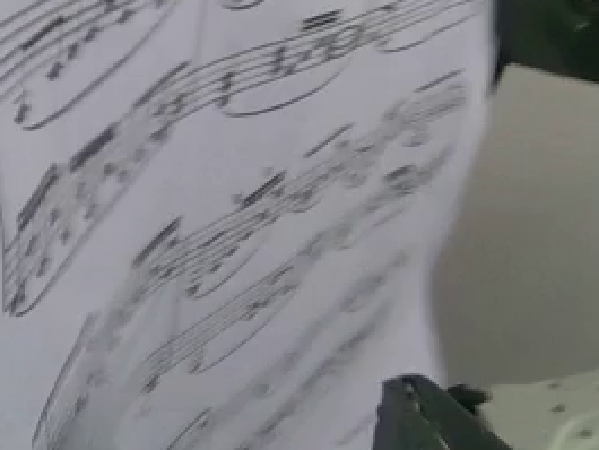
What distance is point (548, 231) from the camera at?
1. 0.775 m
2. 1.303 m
1
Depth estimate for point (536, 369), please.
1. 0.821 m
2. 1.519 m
1
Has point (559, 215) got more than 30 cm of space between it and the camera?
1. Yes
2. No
1
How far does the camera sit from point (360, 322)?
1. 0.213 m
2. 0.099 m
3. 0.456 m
1
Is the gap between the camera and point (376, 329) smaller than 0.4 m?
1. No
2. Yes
2
